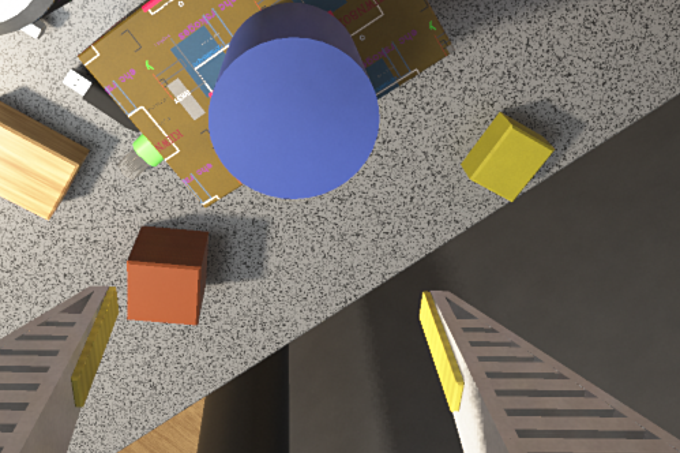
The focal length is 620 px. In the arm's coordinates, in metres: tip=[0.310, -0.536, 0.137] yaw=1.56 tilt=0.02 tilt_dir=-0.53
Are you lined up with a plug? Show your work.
Plug: pixel (139, 158)
Going straight down, the gripper lands at: (275, 145)
Offset right in the picture ≈ -0.072 m
Offset up in the picture ≈ -0.057 m
Picture right, in the arm's axes = (cos(yaw), sin(yaw)) = (cos(1.56), sin(1.56)) = (0.011, 1.000)
Picture up, in the arm's axes = (-sin(yaw), cos(yaw)) = (-1.000, 0.011)
Move = offset right · picture right + offset up · picture up = -0.072 · (0.011, 1.000) + (-0.057) · (-1.000, 0.011) = (0.056, -0.073) m
Goal = tip + move = (0.310, -0.536) + (0.056, -0.073) = (0.366, -0.609) m
Length of the move = √(0.056² + (-0.073)²) = 0.092 m
Lined up (within 0.02 m)? 0.092 ≥ 0.02, so no
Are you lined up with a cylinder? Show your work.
Cylinder: pixel (293, 104)
Going straight down, the gripper lands at: (275, 145)
Offset right in the picture ≈ 0.005 m
Offset up in the picture ≈ 0.014 m
Picture right, in the arm's axes = (cos(yaw), sin(yaw)) = (cos(1.56), sin(1.56)) = (0.011, 1.000)
Picture up, in the arm's axes = (-sin(yaw), cos(yaw)) = (-1.000, 0.011)
Move = offset right · picture right + offset up · picture up = 0.005 · (0.011, 1.000) + 0.014 · (-1.000, 0.011) = (-0.014, 0.005) m
Goal = tip + move = (0.310, -0.536) + (-0.014, 0.005) = (0.296, -0.531) m
Length of the move = √((-0.014)² + 0.005²) = 0.015 m
Lined up (within 0.02 m)? 0.015 < 0.02, so yes
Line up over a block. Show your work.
Block: pixel (166, 276)
Going straight down, the gripper lands at: (275, 145)
Offset right in the picture ≈ -0.057 m
Offset up in the picture ≈ -0.113 m
Picture right, in the arm's axes = (cos(yaw), sin(yaw)) = (cos(1.56), sin(1.56)) = (0.011, 1.000)
Picture up, in the arm's axes = (-sin(yaw), cos(yaw)) = (-1.000, 0.011)
Move = offset right · picture right + offset up · picture up = -0.057 · (0.011, 1.000) + (-0.113) · (-1.000, 0.011) = (0.112, -0.058) m
Goal = tip + move = (0.310, -0.536) + (0.112, -0.058) = (0.422, -0.594) m
Length of the move = √(0.112² + (-0.058)²) = 0.126 m
Already lined up (within 0.02 m)? 0.126 ≥ 0.02, so no
